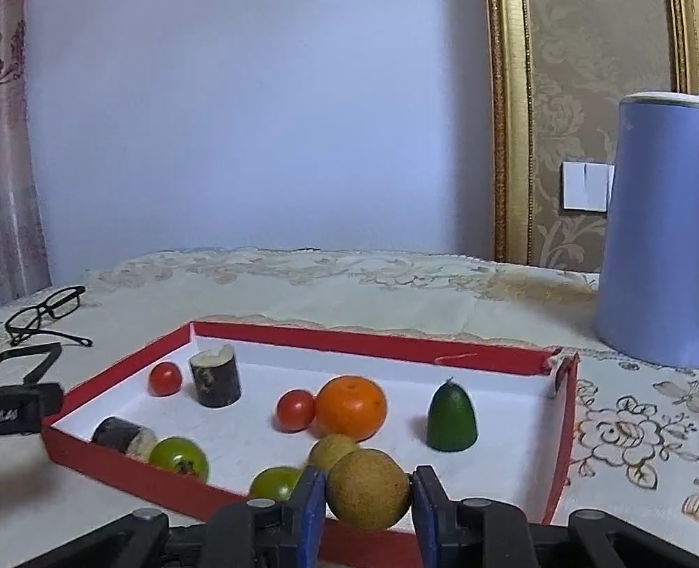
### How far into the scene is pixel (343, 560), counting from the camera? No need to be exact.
about 8 in

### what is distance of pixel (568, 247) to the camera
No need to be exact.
about 36 in

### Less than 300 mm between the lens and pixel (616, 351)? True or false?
false

